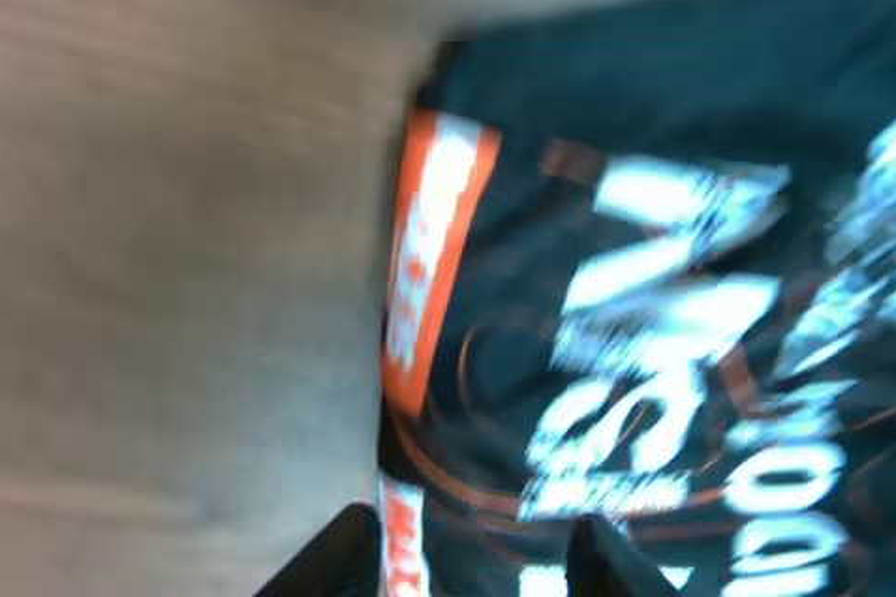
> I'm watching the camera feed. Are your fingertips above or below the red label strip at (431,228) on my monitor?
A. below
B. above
A.
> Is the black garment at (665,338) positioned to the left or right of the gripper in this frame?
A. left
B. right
B.
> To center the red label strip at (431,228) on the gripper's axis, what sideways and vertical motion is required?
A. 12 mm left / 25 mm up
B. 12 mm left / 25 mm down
A.
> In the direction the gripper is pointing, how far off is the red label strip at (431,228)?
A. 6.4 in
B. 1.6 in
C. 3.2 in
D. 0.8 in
C.
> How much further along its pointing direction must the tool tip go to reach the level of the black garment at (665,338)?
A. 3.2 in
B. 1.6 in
A.
